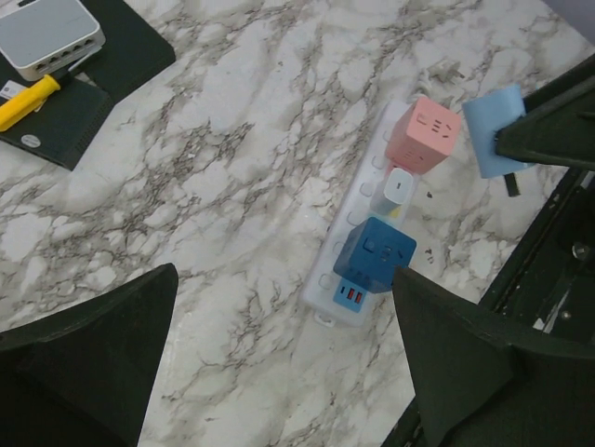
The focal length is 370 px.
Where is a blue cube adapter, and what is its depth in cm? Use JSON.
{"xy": [375, 253], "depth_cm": 37.2}
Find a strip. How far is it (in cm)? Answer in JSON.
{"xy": [358, 209], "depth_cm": 44.4}
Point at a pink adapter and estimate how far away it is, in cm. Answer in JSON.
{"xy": [423, 135], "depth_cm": 41.5}
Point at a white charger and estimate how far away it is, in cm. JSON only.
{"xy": [400, 189], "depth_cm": 41.4}
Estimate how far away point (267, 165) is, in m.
0.469
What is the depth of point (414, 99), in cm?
51.7
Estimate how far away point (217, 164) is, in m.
0.458
